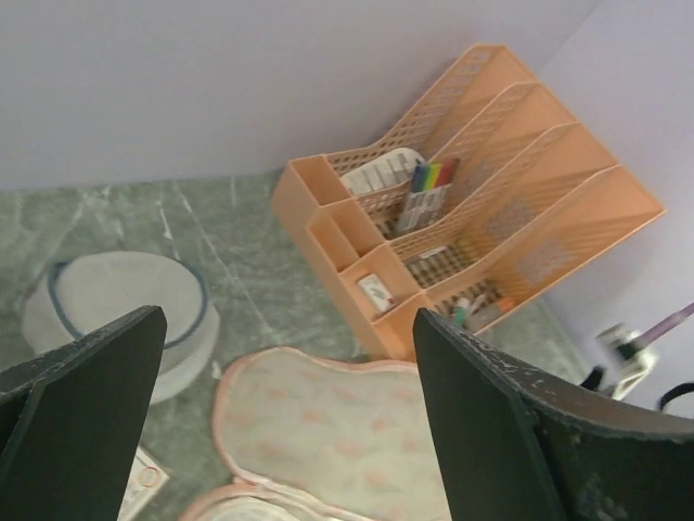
How far from the surface at 415,73 is the surface at 635,276? Tell me briefly. I get 48.2 centimeters.
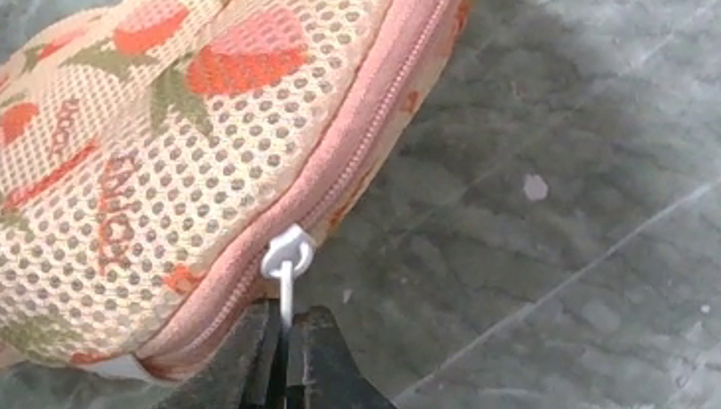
How far from the surface at 6,283 is the surface at 712,273? Tell me briefly. I get 16.0 centimeters.
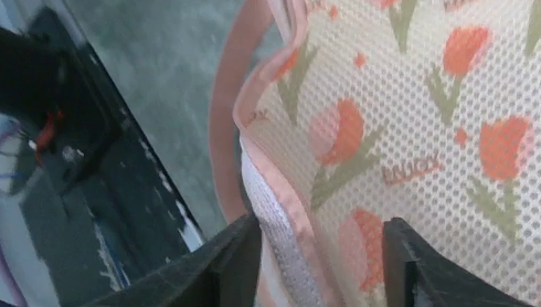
How far from the surface at 117,55 is the surface at 495,246? Tell me briefly. I get 32.9 centimeters.
